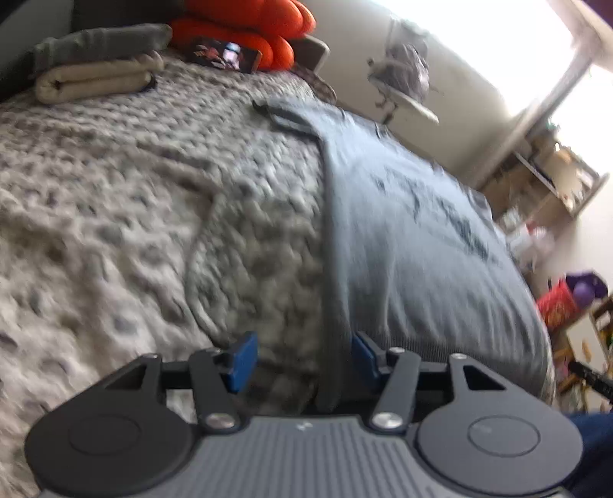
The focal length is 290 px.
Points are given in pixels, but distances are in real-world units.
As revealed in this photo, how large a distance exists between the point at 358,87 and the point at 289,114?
215.3cm

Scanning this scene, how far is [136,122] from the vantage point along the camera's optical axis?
0.852ft

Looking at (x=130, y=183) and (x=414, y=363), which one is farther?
(x=130, y=183)

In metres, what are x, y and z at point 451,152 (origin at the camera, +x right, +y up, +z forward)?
(1.406, 1.117, 2.303)

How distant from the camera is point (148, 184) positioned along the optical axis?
208mm

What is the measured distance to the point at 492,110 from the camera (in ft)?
6.275

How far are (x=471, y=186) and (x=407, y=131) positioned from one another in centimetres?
78.7

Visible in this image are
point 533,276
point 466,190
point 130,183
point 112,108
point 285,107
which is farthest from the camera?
point 533,276

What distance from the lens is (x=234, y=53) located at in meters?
0.488

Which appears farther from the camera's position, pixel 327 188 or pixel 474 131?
pixel 474 131

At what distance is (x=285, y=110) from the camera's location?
0.369 m

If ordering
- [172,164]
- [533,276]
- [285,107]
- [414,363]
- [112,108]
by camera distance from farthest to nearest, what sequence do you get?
[533,276], [285,107], [112,108], [172,164], [414,363]

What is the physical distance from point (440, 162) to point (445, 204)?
2394 millimetres

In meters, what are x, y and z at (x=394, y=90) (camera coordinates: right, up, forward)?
(0.578, 1.138, 1.497)

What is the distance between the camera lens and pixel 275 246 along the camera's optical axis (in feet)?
0.735

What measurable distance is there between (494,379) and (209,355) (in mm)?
98

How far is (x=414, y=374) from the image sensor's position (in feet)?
0.266

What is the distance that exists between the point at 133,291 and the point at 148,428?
0.122 meters

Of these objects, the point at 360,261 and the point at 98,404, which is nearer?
the point at 98,404

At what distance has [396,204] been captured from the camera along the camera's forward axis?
334 mm

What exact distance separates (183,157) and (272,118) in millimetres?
173

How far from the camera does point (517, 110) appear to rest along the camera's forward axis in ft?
5.953

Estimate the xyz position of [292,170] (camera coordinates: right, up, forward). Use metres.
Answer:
(-0.011, 0.101, 0.277)
